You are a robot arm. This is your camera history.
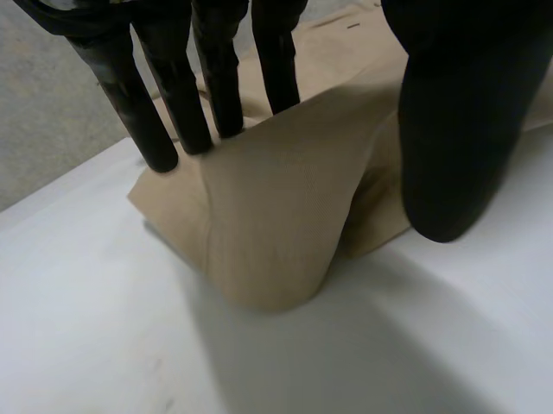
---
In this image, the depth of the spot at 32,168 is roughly 59.5 cm.
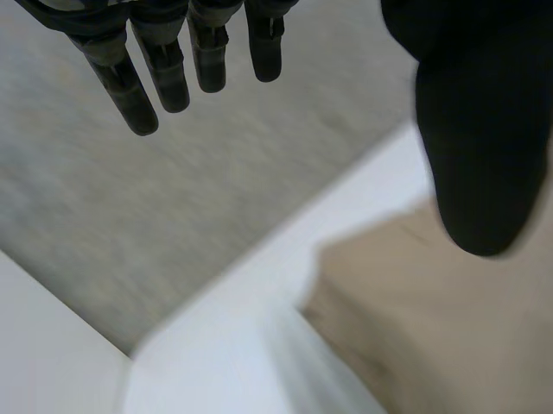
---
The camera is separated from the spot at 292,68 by 62.6 cm.
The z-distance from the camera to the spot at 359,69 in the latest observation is 65.9 cm.
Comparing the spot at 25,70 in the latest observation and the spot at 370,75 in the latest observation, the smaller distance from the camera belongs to the spot at 25,70 in the latest observation.
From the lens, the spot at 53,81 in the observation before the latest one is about 56.6 cm away.
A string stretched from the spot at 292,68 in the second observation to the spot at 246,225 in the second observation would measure 31.0 cm.
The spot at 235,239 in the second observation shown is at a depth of 66.8 cm.
